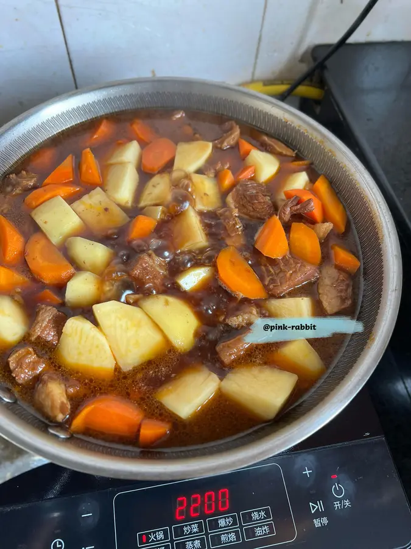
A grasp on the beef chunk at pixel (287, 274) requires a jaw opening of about 2.8 cm.
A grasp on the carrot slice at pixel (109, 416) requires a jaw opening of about 2.7 cm.
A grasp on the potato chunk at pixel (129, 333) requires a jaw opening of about 3.7 cm.
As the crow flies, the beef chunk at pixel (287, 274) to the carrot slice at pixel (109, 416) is 17.5 cm.
